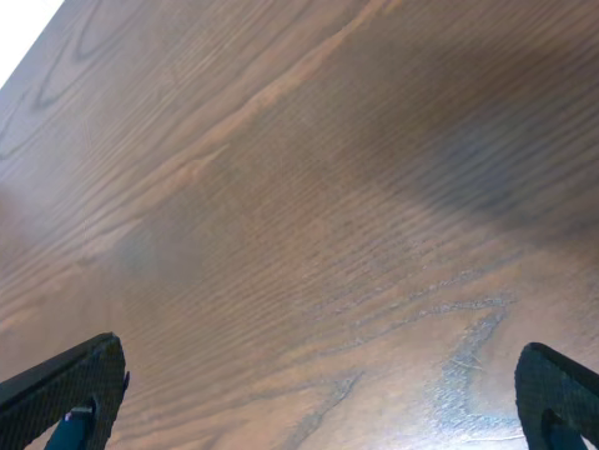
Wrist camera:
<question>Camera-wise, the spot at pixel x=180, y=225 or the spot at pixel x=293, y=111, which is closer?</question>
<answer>The spot at pixel x=293, y=111 is closer.</answer>
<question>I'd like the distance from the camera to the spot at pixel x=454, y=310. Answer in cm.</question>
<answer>The depth is 19.5cm.</answer>
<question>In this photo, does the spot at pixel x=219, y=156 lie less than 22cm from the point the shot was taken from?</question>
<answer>No</answer>
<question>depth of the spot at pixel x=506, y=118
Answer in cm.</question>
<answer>19.4cm or so.</answer>
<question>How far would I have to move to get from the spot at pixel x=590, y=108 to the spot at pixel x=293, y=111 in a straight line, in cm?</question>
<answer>I'd say 16.7cm.</answer>
